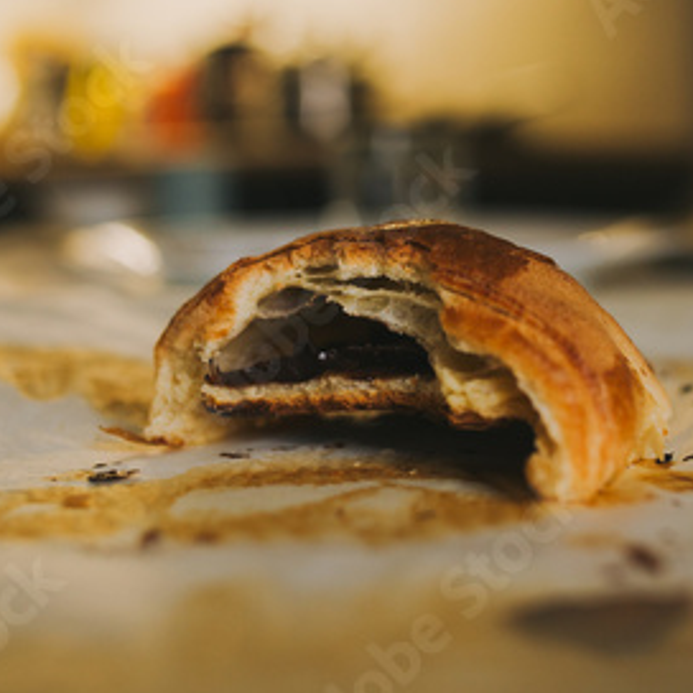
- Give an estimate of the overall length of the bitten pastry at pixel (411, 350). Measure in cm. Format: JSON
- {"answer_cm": 8.7}
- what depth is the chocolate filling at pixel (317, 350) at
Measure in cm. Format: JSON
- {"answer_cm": 27.8}
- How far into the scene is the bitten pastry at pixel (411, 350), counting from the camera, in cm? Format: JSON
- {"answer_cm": 27.5}
